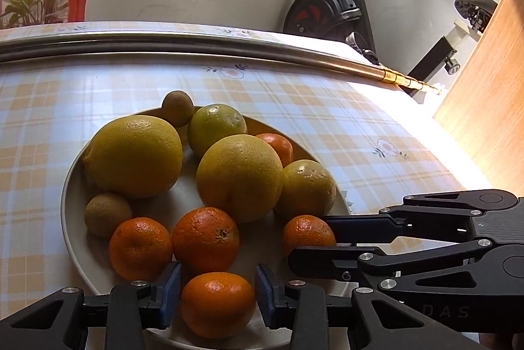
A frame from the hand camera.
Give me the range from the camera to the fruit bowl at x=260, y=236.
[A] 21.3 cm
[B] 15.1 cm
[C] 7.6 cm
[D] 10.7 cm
A

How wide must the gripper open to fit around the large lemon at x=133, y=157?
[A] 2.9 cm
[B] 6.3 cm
B

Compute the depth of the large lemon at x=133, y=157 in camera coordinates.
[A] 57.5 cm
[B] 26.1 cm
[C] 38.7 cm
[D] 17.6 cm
D

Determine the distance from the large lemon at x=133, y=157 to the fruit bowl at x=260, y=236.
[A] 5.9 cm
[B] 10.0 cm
B

